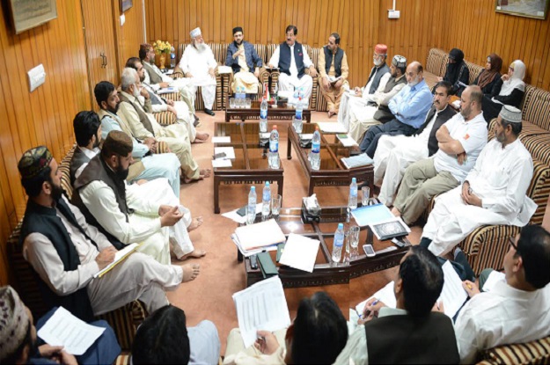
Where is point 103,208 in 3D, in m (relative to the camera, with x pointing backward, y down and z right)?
(-3.14, 0.17, -1.12)

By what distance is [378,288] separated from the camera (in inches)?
152

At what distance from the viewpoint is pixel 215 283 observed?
12.5 feet

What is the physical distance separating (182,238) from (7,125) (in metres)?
1.61

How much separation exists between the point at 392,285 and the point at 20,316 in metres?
2.11

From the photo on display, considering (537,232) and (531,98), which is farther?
(531,98)

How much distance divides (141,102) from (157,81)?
176 centimetres

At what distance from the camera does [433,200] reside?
14.7 ft

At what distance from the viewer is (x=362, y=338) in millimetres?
2131

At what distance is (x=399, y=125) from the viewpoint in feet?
19.2

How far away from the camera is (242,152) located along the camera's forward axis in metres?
5.20

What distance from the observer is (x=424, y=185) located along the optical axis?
4.60 meters

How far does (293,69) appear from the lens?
834 cm

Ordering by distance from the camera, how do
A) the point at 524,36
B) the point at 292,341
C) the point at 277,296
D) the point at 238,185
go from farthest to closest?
the point at 524,36 > the point at 238,185 > the point at 277,296 > the point at 292,341

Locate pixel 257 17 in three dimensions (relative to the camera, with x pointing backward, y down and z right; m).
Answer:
(-8.74, -3.01, -0.32)

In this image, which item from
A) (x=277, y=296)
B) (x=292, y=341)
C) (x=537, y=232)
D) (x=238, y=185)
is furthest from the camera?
(x=238, y=185)

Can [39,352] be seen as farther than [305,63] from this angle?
No

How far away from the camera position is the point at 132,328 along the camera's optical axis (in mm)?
2949

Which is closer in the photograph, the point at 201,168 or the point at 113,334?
the point at 113,334

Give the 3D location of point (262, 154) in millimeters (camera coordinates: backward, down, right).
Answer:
(-5184, -304, -133)

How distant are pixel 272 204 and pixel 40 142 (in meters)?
1.79

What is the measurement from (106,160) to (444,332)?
93.4 inches

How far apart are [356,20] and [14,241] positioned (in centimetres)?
768
